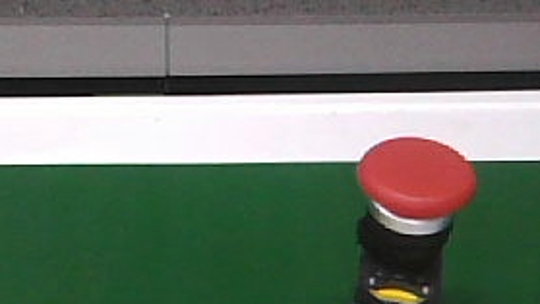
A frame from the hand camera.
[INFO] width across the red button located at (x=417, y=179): 4 cm
